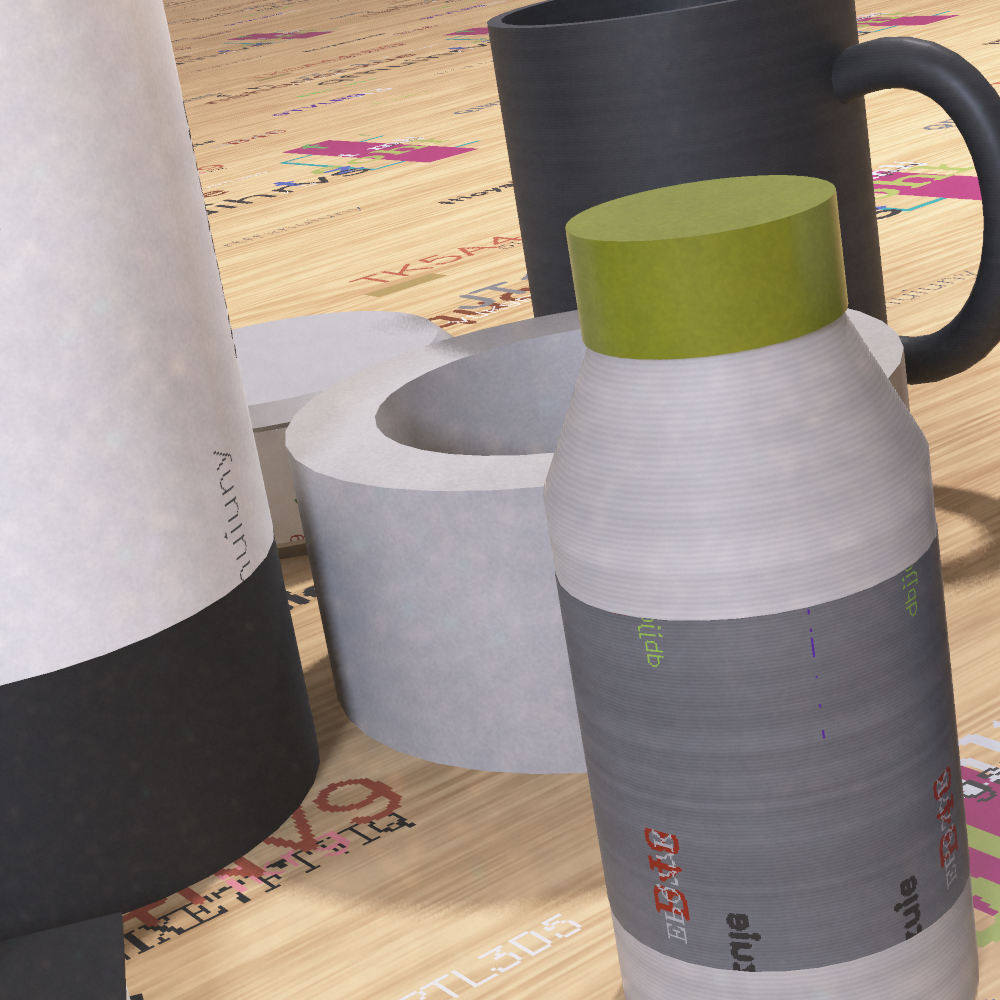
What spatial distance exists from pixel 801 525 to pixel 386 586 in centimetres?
12.1

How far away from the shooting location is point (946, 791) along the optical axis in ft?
0.762

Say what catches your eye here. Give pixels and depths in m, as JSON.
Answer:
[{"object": "bottle", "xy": [755, 612], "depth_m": 0.214}]

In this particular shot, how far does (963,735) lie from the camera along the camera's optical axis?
12.12 inches

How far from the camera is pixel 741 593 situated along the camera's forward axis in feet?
0.701

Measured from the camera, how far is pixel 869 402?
8.61 inches

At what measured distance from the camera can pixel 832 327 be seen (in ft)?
0.718

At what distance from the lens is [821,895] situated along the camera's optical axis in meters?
0.225

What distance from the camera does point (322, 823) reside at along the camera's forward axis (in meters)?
0.315

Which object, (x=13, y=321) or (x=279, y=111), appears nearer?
(x=13, y=321)

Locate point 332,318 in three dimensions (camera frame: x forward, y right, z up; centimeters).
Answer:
(48.8, -4.1, 4.4)

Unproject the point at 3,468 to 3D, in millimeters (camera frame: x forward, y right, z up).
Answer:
(274, -68, 4)

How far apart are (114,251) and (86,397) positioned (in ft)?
0.068

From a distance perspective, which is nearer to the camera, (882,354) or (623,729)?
(623,729)

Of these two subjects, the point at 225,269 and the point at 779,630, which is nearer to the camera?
the point at 779,630

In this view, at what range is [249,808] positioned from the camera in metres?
0.309

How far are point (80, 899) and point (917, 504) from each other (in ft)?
0.467

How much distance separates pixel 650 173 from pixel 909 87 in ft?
0.174
